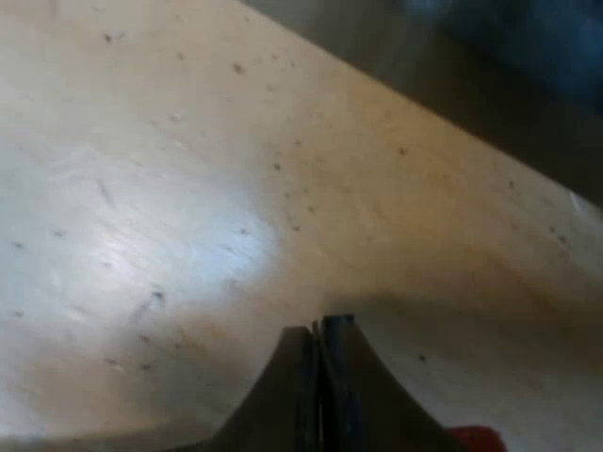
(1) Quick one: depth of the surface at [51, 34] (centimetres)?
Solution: 12.5
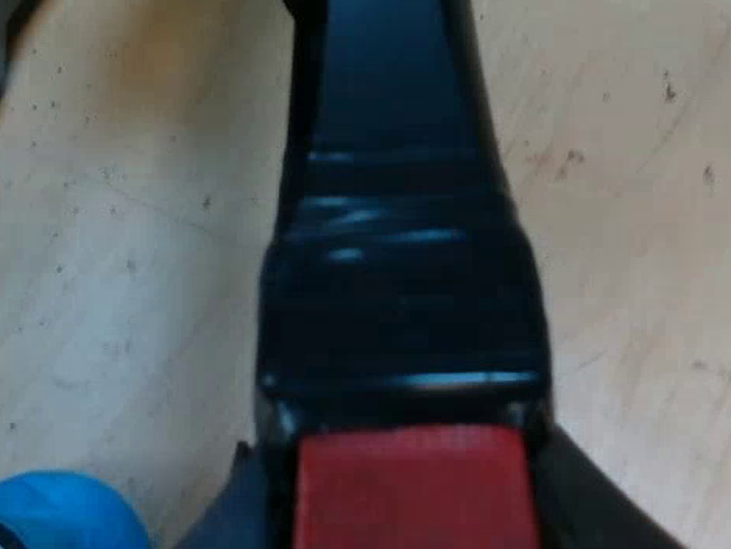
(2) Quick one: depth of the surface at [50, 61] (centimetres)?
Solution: 26.3
